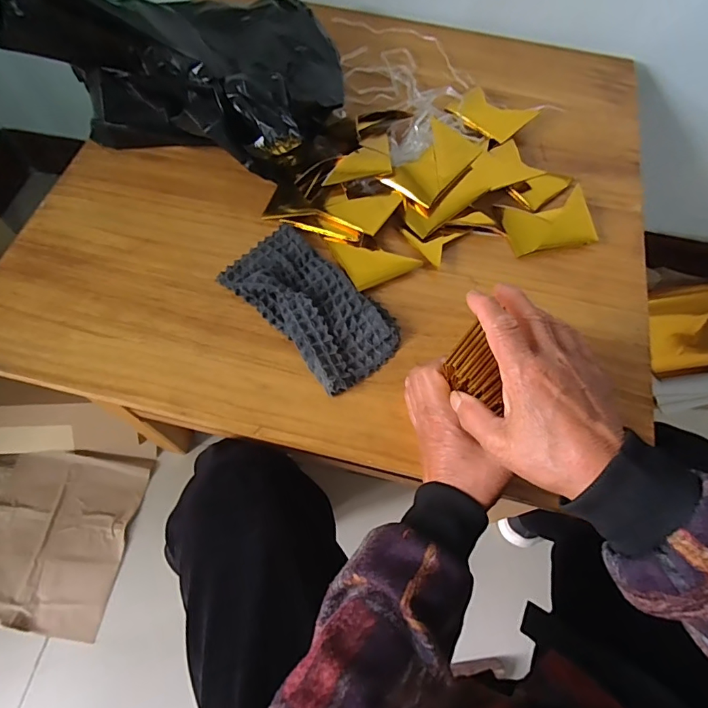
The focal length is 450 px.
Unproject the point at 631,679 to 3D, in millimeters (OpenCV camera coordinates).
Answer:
(216, 254, 352)

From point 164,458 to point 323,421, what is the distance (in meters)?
0.554

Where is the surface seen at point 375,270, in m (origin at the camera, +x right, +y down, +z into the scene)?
(0.022, -0.086, 0.467)

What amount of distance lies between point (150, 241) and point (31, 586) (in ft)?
2.081

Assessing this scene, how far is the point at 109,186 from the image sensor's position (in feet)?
1.717

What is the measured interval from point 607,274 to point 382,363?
0.880 feet

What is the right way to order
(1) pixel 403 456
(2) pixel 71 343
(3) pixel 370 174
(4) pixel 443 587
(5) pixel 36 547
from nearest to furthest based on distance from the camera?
(4) pixel 443 587
(1) pixel 403 456
(2) pixel 71 343
(3) pixel 370 174
(5) pixel 36 547

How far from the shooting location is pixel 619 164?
0.549m

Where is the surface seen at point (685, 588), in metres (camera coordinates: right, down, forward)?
(0.169, 0.120, 0.230)

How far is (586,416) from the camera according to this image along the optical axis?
0.271 m

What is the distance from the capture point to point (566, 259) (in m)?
0.494

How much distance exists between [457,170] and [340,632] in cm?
43.8

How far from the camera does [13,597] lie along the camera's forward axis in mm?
724

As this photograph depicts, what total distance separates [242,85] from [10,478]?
798 millimetres

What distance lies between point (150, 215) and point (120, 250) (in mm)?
54

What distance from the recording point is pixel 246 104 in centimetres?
45.3

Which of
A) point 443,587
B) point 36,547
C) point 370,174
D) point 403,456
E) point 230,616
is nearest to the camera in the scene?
point 443,587

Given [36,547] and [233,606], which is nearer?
[233,606]

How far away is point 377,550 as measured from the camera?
0.983 ft

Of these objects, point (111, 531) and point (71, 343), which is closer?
point (71, 343)

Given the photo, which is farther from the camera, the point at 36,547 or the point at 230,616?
the point at 36,547

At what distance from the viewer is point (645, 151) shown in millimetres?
833

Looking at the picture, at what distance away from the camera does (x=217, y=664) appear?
0.338 meters
